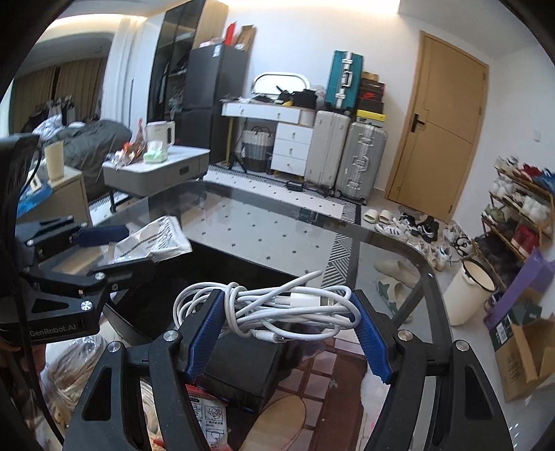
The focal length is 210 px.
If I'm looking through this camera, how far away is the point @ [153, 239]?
14.9 cm
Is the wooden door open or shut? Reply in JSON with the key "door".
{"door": "shut"}
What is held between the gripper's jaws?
A bundled white cable
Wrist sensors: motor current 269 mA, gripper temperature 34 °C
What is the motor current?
269 mA
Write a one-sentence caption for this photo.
A black gripper holds a coiled white cable over a glass table in a cluttered room.
